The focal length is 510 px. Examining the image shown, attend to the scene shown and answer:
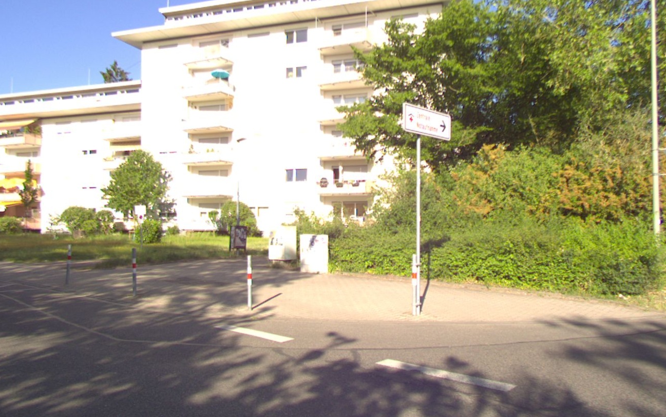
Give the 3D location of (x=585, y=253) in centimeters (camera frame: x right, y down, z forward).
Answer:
(535, 93, 1084)

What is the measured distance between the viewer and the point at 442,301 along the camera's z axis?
34.3 feet

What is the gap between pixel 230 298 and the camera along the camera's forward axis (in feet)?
36.3

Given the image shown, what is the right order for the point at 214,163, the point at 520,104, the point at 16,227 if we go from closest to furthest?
the point at 520,104 < the point at 214,163 < the point at 16,227

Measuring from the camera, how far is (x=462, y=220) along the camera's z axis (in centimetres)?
1437

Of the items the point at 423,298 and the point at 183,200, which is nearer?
the point at 423,298

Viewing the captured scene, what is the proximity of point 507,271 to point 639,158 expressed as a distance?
653cm

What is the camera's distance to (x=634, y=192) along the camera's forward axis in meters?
14.7

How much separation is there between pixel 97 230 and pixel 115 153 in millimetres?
7478

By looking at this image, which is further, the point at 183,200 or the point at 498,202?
the point at 183,200

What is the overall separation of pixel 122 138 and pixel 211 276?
36.4 meters

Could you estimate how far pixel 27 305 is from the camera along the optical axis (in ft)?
34.8

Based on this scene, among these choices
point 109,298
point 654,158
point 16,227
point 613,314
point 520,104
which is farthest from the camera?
point 16,227

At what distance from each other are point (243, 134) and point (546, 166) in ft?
99.7

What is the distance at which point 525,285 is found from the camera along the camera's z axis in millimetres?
11242

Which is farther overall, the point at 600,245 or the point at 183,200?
the point at 183,200

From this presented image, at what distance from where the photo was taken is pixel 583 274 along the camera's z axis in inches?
411

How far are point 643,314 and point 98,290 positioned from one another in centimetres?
1189

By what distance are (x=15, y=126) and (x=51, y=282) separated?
45.6 metres

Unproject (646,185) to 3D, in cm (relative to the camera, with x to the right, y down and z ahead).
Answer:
(869, -61, 1420)

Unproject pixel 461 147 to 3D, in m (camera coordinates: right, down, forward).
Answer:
(4.96, -2.30, 19.79)

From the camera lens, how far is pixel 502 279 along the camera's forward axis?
11.7m

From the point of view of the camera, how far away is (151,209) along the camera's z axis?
41629mm
